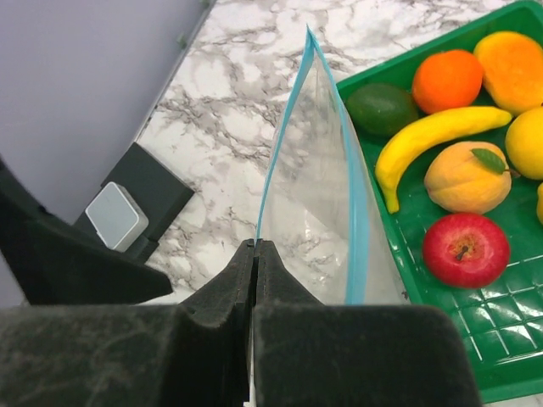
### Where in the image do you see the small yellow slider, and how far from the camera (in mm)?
I can't see the small yellow slider here.

### In this picture, how far from the camera is the red apple? Tell me briefly.
Approximately 313 millimeters.

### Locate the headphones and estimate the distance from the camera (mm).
The camera can't see the headphones from here.

### At what distance from the camera does the spot at pixel (185, 90) appear? Tell me briefly.
611 millimeters or so.

### Can you tell how far the banana is from the camera? Answer in a sentence.
It's roughly 355 millimeters from the lens.

